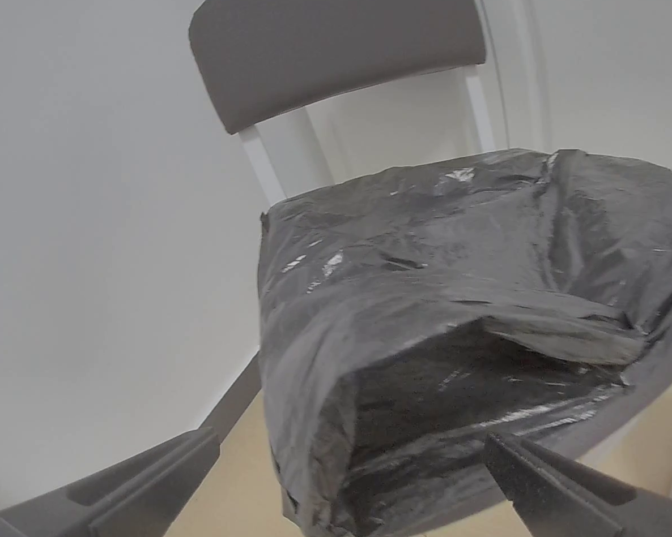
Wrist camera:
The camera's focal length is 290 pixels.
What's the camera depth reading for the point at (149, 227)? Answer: 559 millimetres.
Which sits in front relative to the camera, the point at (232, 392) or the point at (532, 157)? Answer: The point at (532, 157).
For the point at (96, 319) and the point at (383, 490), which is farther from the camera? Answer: The point at (96, 319).
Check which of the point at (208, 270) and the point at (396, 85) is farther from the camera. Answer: The point at (208, 270).
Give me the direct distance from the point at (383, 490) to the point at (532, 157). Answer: 398 millimetres.
